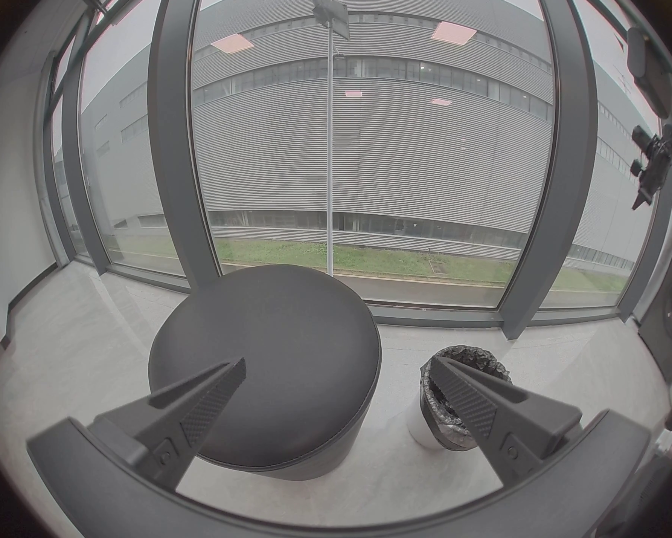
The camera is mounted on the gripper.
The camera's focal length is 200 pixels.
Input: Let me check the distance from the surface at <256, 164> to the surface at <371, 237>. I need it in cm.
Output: 50.5 centimeters
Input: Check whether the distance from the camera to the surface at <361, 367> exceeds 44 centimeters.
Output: no
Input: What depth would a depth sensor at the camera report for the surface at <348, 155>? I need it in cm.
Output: 58.1 centimeters
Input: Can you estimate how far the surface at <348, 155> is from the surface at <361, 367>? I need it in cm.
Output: 61.4 centimeters
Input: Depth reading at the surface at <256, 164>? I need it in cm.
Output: 62.7 centimeters
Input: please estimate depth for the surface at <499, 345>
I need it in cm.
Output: 66.5 centimeters
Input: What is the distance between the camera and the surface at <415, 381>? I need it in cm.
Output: 58.5 centimeters
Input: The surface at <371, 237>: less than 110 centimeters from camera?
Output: yes
